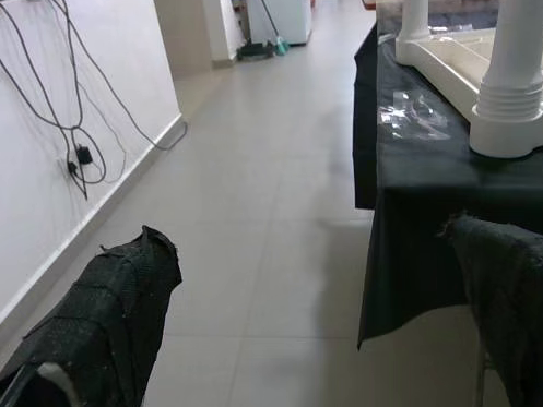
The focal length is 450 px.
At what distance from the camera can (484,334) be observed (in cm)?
8.9

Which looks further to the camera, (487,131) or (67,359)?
(487,131)

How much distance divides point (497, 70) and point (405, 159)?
0.356ft

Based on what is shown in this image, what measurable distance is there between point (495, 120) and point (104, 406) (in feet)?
1.325

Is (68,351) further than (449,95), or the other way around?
(449,95)

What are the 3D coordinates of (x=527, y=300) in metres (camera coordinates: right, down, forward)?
(0.044, 0.017, 0.074)

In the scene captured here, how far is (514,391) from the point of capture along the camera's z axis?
0.079m

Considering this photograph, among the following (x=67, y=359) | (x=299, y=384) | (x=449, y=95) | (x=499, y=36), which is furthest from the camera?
(x=299, y=384)

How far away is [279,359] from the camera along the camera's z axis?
1.093 m

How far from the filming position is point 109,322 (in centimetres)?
7.2

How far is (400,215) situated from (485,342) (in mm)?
288

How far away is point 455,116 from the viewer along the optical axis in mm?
486

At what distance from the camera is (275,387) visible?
1024mm

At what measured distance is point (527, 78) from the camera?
0.367 meters

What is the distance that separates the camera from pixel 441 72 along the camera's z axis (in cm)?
55.0

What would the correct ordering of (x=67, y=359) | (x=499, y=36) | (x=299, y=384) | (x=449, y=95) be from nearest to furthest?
(x=67, y=359) → (x=499, y=36) → (x=449, y=95) → (x=299, y=384)

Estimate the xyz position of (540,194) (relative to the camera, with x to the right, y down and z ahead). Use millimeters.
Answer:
(210, -7, 340)

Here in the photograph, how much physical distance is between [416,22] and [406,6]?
3.0 centimetres

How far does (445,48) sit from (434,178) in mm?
358

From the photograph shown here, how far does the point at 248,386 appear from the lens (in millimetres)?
1037

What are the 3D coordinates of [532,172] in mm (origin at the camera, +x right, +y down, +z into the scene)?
(220, -26, 367)

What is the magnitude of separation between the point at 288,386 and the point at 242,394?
11.0 centimetres
